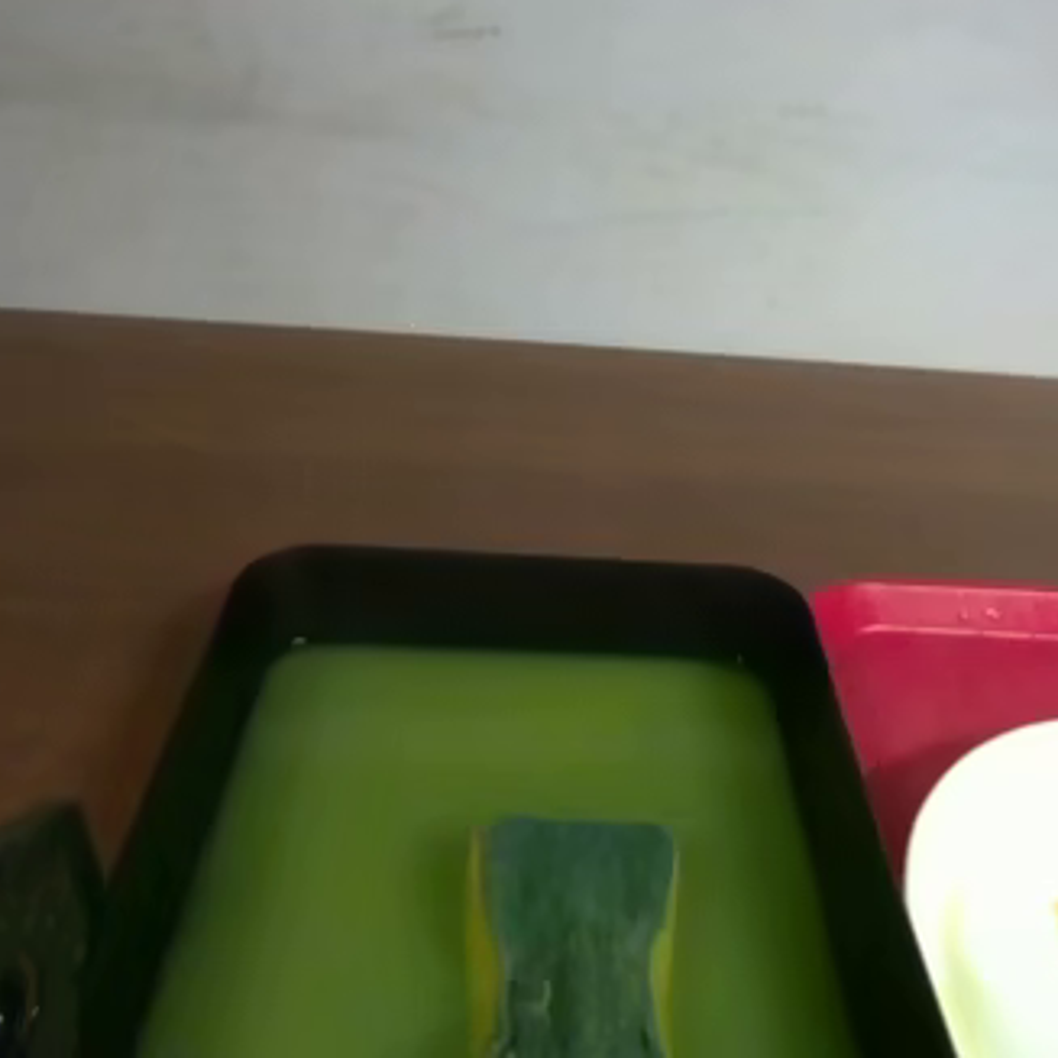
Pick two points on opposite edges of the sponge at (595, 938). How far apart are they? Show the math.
Real span ≈ 4.7 cm
Endpoints: (470, 938), (668, 938)
Span in pixels = 668 - 470 = 198 px
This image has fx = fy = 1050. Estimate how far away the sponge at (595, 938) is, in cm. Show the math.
Depth = focal length · real span / span in pixels = 1050 · 4.7 / 198 = 24.9 cm
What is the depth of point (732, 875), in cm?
29.5
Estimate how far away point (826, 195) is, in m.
0.589
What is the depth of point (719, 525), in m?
0.466
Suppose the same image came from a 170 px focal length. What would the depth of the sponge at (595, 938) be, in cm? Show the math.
Depth = focal length · real span / span in pixels = 170 · 4.7 / 198 = 4.0 cm
